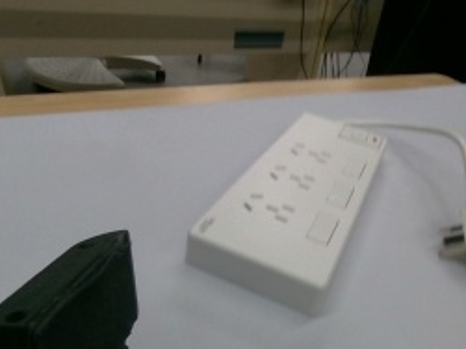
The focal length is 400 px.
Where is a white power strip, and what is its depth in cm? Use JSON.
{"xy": [268, 238], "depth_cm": 24.0}
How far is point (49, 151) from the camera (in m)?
0.324
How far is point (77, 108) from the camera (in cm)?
42.3
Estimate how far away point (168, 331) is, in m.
0.210
